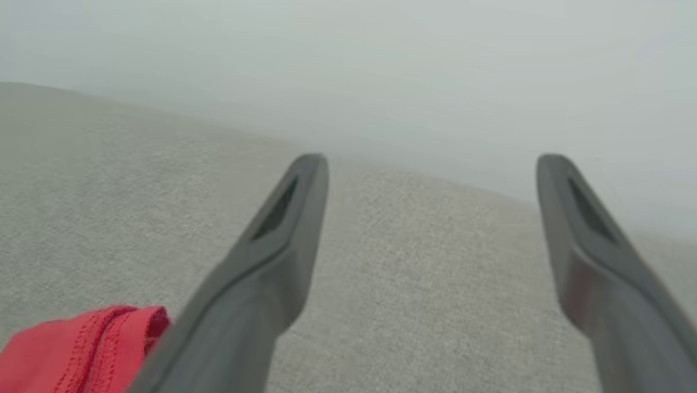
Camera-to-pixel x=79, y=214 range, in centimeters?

41.0

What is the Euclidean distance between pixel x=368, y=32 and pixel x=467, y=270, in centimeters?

34.2

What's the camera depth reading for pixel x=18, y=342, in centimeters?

24.5

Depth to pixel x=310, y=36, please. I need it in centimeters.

63.2

